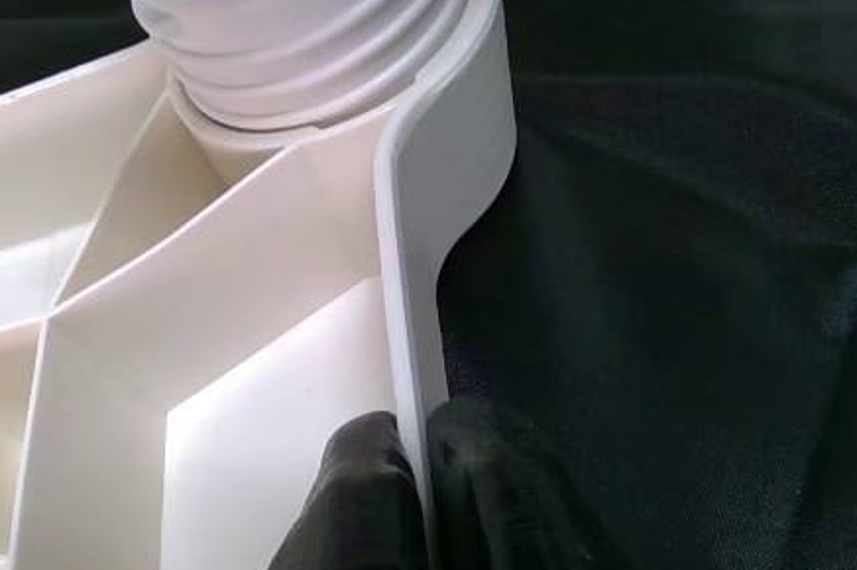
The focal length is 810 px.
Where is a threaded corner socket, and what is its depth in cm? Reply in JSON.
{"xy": [313, 40], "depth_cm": 11.7}
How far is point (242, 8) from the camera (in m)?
0.11
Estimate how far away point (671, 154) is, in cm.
15.2
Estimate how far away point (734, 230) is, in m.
0.14
